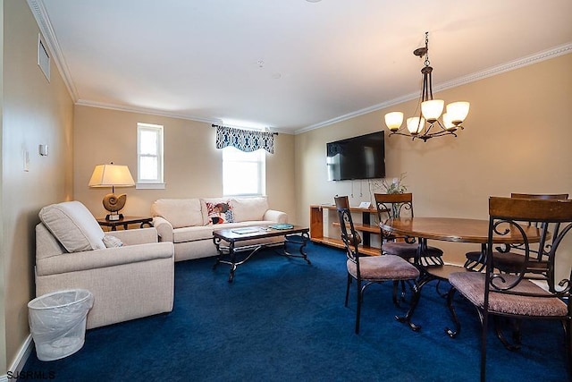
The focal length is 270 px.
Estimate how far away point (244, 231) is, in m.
3.931
